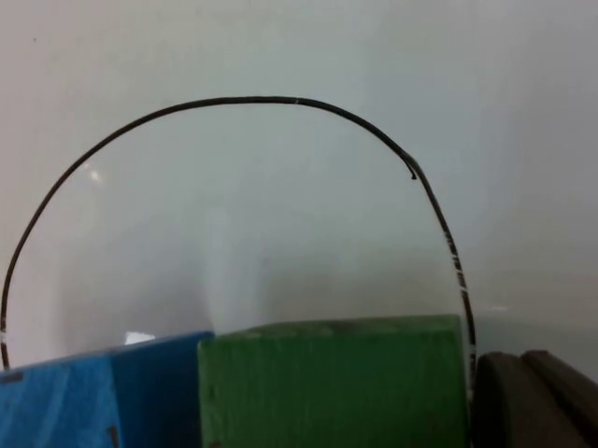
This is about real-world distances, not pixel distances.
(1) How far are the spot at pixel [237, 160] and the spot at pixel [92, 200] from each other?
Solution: roughly 2.0in
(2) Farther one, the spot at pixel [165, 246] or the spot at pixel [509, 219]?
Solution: My answer is the spot at pixel [165, 246].
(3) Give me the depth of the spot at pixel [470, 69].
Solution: I'd estimate 5.9in.
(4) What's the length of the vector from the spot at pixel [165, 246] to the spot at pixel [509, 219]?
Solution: Just about 3.8in.
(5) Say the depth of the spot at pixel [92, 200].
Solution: Maybe 7.1in.
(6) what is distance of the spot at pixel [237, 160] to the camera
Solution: Roughly 6.6in.
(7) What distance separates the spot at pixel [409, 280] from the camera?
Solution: Somewhere near 5.9in.
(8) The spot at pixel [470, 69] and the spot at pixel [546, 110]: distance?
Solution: Straight line: 0.9in.
